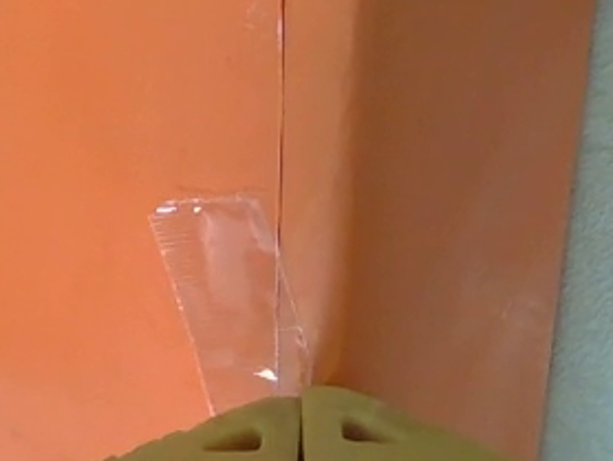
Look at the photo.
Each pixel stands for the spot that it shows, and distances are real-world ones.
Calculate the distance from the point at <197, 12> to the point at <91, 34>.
about 18 millimetres

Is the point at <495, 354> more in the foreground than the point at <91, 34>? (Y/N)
N

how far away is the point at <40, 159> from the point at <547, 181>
about 74 millimetres

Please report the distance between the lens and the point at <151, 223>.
about 107 millimetres

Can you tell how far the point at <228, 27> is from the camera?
about 87 millimetres

